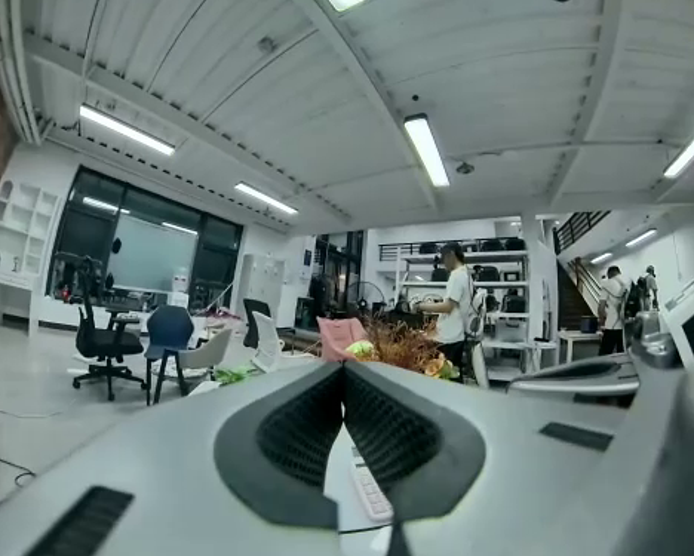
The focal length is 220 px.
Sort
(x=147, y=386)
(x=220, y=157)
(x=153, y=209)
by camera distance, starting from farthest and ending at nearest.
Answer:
1. (x=153, y=209)
2. (x=220, y=157)
3. (x=147, y=386)

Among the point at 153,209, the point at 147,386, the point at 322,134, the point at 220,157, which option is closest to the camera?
the point at 147,386

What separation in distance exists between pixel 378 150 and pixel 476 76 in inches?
53.25

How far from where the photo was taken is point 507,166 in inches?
90.71

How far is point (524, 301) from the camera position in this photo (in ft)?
8.946

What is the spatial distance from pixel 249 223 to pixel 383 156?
3.072m

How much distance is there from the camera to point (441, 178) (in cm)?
227.7

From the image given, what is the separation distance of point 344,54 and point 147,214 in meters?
3.954

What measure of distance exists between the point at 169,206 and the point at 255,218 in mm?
1724

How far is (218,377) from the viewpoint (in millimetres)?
492

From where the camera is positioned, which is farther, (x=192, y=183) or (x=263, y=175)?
(x=192, y=183)

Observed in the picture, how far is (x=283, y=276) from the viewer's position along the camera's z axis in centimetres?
488.7

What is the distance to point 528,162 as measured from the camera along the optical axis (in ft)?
6.979

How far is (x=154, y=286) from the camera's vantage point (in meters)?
3.205

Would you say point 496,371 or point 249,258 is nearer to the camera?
point 496,371

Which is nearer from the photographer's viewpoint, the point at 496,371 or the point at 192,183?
the point at 496,371

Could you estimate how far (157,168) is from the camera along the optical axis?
275.4 cm

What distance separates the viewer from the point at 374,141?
2244 millimetres

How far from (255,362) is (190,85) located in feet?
8.817

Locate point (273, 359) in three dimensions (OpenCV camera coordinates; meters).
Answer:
(-0.591, 0.677, 1.750)

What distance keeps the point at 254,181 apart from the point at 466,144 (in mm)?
3130

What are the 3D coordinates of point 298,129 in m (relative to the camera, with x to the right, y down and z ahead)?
(-0.523, -1.621, 2.102)

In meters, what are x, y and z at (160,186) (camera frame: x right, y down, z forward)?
(-3.239, -1.525, 2.972)
